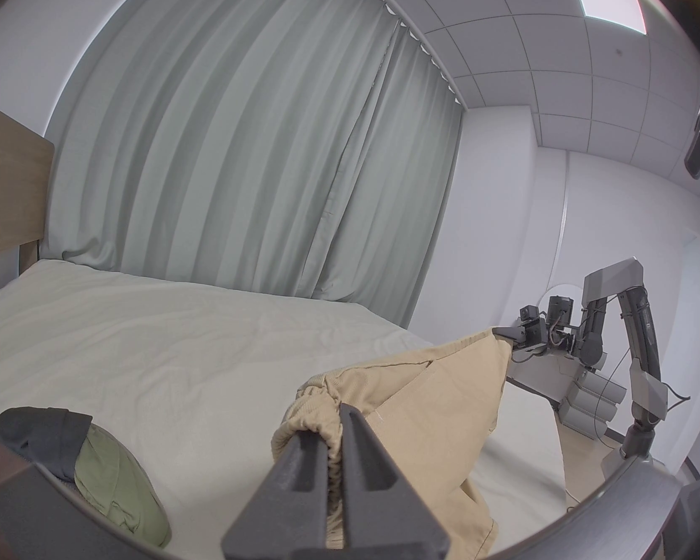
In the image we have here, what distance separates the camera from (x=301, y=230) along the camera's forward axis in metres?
1.297

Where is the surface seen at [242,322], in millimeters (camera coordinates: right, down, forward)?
(-371, 144, 689)

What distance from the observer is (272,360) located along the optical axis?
0.523 m

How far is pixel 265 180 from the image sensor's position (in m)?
1.034

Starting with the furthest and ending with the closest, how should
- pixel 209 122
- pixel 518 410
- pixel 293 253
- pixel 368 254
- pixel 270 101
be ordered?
1. pixel 368 254
2. pixel 293 253
3. pixel 270 101
4. pixel 209 122
5. pixel 518 410

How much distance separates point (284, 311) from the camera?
0.994m

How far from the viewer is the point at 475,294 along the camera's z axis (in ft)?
6.543

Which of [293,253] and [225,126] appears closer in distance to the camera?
[225,126]

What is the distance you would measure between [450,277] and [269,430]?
2.189 meters

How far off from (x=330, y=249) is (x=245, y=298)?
2.296 feet

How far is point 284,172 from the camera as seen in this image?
3.493ft

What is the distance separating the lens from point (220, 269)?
0.999 meters

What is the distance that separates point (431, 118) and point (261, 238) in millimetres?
1906

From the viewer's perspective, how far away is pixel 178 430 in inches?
8.48

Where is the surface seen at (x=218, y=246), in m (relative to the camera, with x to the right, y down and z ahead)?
(-0.649, -0.175, 0.962)

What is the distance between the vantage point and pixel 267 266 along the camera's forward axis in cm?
119.9

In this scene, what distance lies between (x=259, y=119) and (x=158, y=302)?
0.956 m

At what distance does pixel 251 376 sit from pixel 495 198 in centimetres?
250.4

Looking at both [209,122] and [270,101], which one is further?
[270,101]

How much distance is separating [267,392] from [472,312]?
2.113 m

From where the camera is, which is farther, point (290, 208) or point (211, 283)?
point (290, 208)

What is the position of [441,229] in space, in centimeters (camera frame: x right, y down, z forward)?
(97.2, -54.1, 221.7)

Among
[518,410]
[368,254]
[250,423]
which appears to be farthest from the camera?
[368,254]
